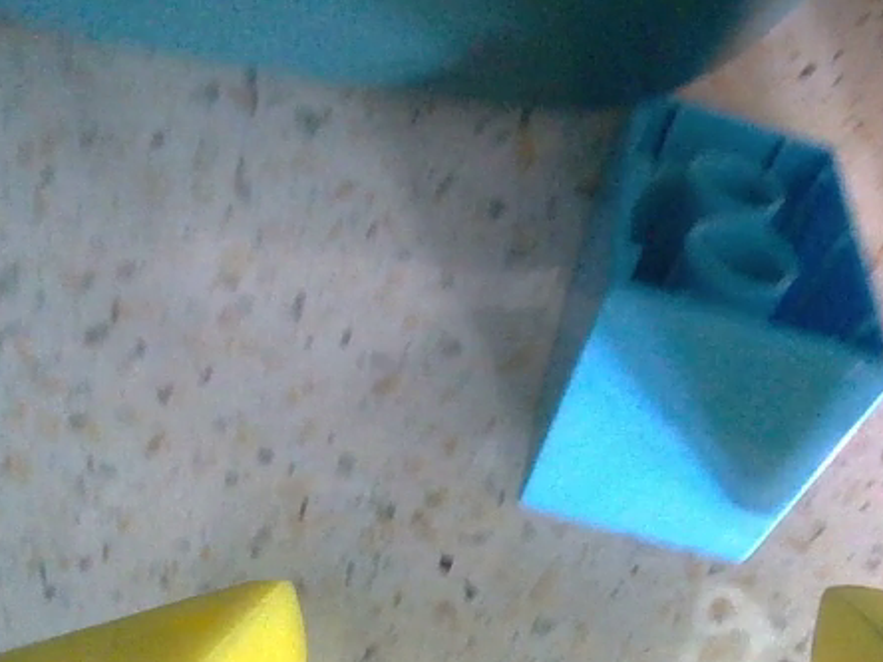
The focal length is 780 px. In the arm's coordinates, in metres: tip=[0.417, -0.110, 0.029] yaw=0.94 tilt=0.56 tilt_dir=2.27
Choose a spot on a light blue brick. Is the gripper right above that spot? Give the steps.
Light blue brick: at (706, 372)
Going straight down, the gripper lands at: (539, 587)
Gap right in the picture ≈ 0.014 m
Gap up in the picture ≈ 0.030 m
Picture right, in the arm's axes = (cos(yaw), sin(yaw)) = (cos(0.94), sin(0.94)) = (0.590, 0.808)
Picture up, in the arm's axes = (-sin(yaw), cos(yaw)) = (-0.808, 0.590)
Move = gap right · picture right + gap up · picture up = 0.014 · (0.590, 0.808) + 0.030 · (-0.808, 0.590) = (-0.016, 0.029) m
Goal = tip + move = (0.417, -0.110) + (-0.016, 0.029) = (0.401, -0.081) m
Distance to move = √((-0.016)² + 0.029²) = 0.033 m
Lined up (within 0.02 m)? 0.033 ≥ 0.02, so no
